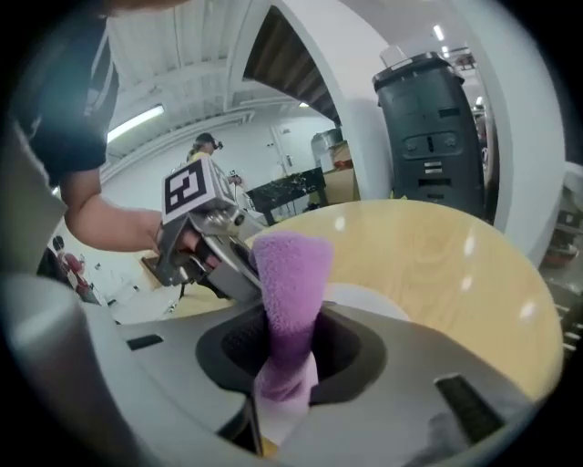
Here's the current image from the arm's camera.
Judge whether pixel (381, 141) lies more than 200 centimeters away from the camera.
no
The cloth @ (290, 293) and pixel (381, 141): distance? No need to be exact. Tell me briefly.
Best guess: 130 centimeters.
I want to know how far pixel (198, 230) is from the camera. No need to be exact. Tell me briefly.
Estimated at 12 centimeters.
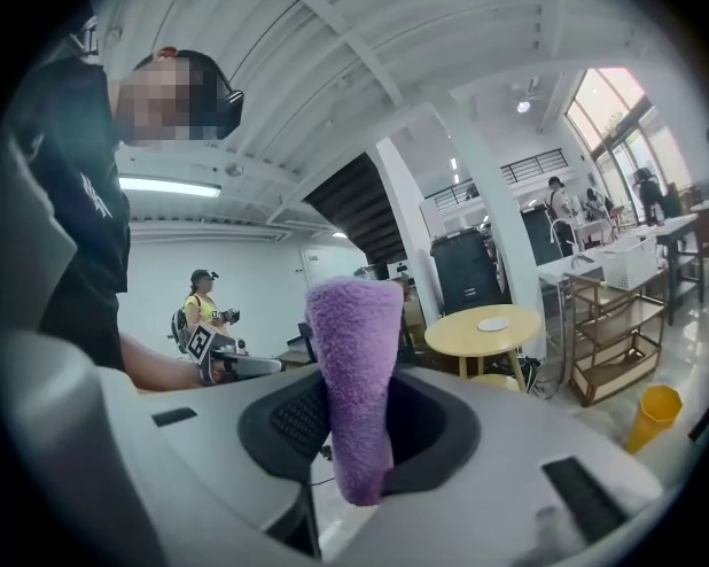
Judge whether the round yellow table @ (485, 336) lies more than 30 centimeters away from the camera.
yes
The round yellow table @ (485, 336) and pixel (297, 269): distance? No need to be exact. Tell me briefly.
Best guess: 375 centimeters.
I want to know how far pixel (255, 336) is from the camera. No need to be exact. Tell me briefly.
Estimated at 282 centimeters.
